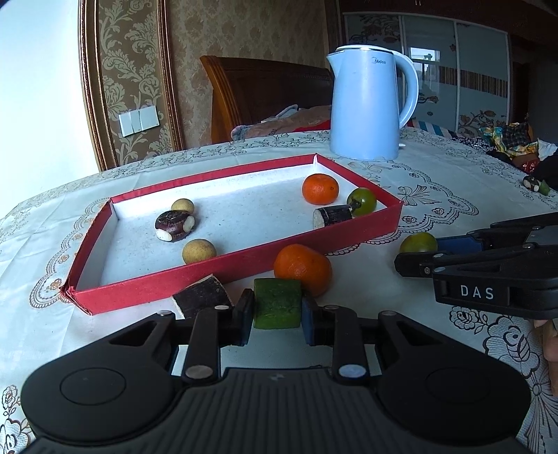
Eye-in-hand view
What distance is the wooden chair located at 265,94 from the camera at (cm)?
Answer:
It's 143.3 cm away.
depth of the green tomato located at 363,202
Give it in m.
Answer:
Estimated at 0.270 m.
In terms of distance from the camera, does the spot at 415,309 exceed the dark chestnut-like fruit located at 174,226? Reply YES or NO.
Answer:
NO.
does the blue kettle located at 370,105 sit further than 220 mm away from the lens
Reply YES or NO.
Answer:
YES.
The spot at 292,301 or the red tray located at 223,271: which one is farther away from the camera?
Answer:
The farther one is the red tray located at 223,271.
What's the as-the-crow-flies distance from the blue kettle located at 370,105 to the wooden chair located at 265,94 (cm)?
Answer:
118.8 cm
